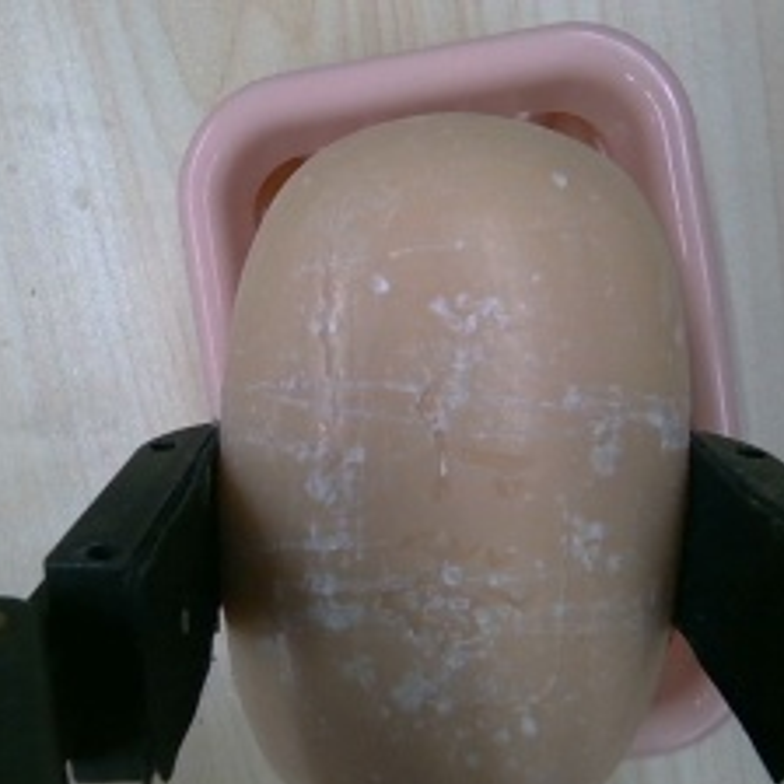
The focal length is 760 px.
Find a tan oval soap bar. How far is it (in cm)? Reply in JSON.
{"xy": [456, 393], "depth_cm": 7.6}
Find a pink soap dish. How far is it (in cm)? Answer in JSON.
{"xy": [568, 78], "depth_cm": 11.7}
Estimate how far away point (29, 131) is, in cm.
15.5
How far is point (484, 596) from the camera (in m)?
0.077
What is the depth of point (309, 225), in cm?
8.1
